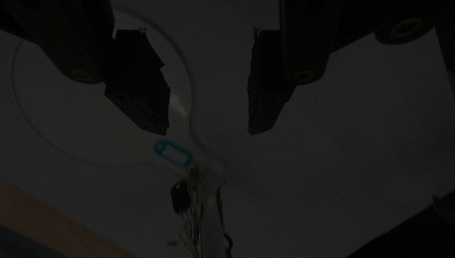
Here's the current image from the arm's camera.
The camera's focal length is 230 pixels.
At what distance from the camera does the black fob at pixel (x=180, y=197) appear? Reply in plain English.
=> Approximately 27.9 cm.
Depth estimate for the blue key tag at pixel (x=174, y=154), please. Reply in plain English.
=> 27.6 cm from the camera.
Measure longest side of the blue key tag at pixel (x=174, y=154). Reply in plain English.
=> Approximately 4.7 cm.
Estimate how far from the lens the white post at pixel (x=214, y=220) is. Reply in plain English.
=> Close to 22.3 cm.
